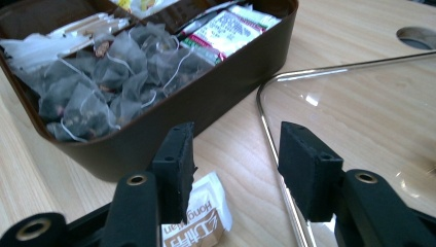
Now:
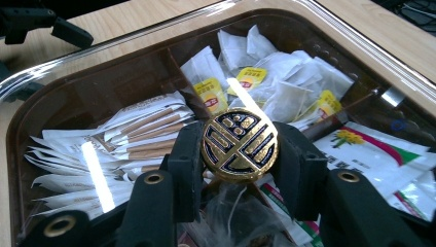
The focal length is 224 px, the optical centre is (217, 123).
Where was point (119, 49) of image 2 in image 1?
hidden
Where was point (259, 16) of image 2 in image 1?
out of view
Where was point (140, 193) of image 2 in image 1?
on the gripper
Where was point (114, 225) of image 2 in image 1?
on the gripper
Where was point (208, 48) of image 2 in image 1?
out of view
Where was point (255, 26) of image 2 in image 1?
out of view
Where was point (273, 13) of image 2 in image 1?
out of view
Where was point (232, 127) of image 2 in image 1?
out of view
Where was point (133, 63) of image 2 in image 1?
out of view
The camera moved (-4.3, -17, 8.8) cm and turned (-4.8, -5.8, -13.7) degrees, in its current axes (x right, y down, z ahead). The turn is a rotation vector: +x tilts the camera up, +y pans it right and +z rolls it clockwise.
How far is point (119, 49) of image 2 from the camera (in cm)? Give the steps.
Match in image 1: hidden, so can't triangulate
Estimated depth ≈ 28.4 cm
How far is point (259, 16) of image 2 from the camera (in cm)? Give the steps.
Match in image 1: out of view, so can't triangulate
Estimated depth ≈ 21.9 cm
